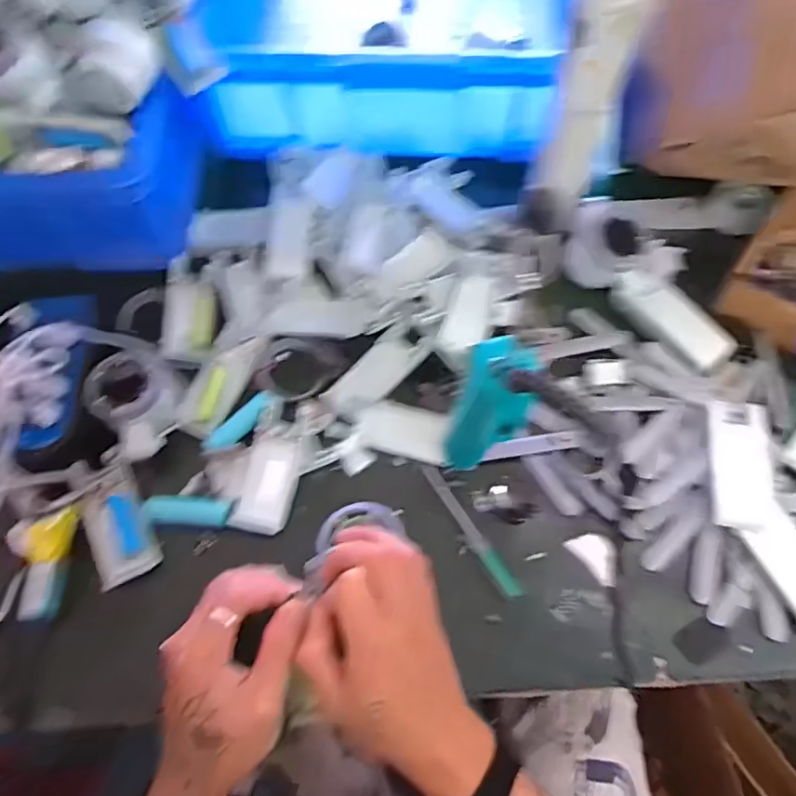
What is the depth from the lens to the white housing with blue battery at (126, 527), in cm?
46.7
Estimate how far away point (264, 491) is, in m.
0.474
